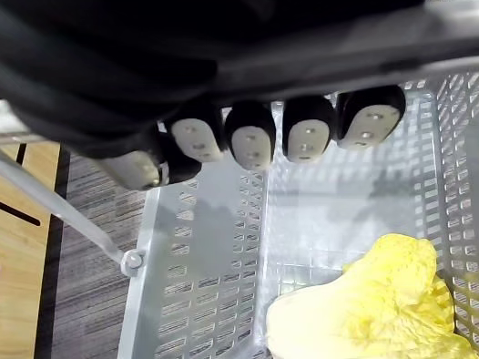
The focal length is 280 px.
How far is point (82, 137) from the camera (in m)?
0.07
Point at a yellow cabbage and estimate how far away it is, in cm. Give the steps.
Position in the image: (364, 325)
Endpoints: (270, 307), (453, 307)
Size in the image = 453 - 270 = 183 px
True size ~ 17.1 cm
Depth = focal length * true size / size in the image = 280 * 17.1 / 183 = 26.2 cm
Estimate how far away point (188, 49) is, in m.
0.06
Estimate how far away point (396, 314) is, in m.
0.25
